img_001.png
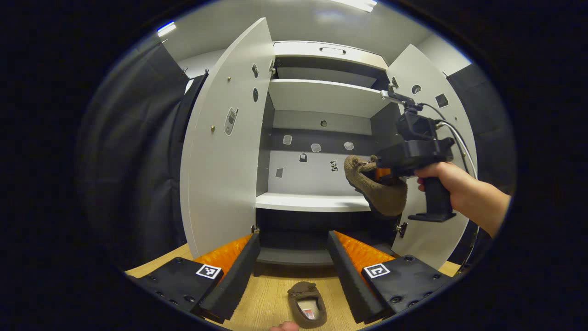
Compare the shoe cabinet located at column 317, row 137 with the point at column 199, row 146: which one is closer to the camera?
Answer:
the point at column 199, row 146
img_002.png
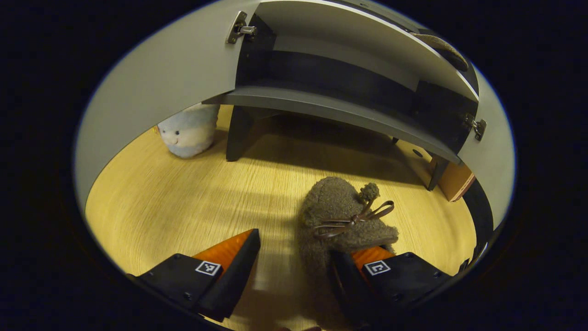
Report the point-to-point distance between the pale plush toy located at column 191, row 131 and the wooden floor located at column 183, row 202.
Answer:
12.2 centimeters
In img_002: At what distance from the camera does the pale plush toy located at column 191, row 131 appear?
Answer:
18.3 centimeters
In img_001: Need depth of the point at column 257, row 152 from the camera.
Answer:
39.9 centimeters
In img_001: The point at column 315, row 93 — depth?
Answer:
52.4 centimeters
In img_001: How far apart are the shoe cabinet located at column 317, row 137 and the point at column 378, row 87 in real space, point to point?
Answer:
43.0 centimeters
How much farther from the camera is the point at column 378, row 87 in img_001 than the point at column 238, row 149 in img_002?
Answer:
29.0 centimeters
